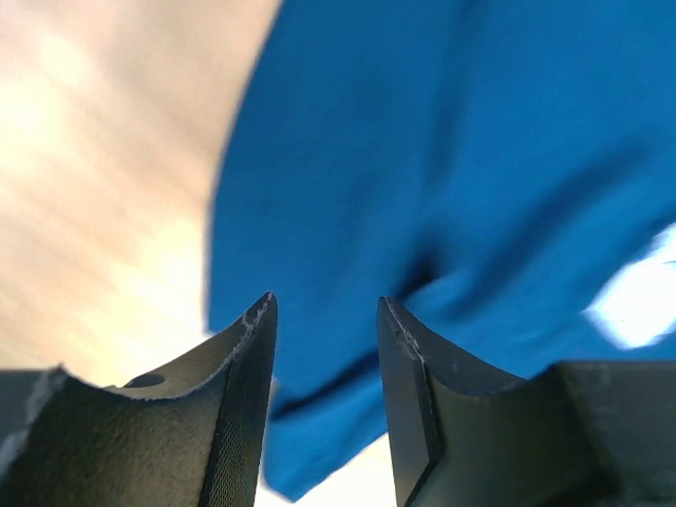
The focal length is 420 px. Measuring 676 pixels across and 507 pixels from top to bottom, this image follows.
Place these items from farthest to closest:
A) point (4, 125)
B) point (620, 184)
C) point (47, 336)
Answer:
point (620, 184)
point (47, 336)
point (4, 125)

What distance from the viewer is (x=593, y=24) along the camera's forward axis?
0.679 ft

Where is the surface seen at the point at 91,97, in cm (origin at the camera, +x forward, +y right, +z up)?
(16.6, -10.0, 6.4)

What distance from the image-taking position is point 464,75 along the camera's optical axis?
20.0cm

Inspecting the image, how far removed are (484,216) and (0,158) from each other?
0.229 m

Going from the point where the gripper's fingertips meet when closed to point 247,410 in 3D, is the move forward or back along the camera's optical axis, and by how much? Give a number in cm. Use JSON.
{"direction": "back", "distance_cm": 5.6}

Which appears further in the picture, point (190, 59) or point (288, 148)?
point (288, 148)

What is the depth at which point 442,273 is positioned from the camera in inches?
9.46

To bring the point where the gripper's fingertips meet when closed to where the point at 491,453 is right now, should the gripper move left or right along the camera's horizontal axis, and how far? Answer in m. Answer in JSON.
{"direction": "right", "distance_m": 0.023}

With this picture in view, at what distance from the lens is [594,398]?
1.32 inches

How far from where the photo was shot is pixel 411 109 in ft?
0.656

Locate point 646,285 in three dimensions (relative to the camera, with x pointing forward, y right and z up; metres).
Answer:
(0.289, 0.217, -0.021)

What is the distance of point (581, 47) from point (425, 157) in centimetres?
9.9

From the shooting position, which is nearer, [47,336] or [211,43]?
[211,43]

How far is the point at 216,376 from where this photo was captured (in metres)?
0.078

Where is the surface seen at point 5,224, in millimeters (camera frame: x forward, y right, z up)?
(175, -143, 13)

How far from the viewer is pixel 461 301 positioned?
25.0 cm

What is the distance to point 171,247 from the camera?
0.647 ft

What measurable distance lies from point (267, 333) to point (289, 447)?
0.173 m

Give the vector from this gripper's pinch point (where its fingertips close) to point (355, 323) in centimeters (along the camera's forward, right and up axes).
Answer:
(8.9, 1.3, -2.1)

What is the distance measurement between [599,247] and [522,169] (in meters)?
0.087

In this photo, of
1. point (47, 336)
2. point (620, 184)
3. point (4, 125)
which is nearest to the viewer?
point (4, 125)

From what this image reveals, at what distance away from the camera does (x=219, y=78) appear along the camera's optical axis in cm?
17.5

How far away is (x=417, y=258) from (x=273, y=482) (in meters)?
0.176

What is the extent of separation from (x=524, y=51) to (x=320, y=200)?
0.125 metres

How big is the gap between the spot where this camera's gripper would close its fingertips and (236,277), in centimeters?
7.8

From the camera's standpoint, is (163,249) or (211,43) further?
(163,249)
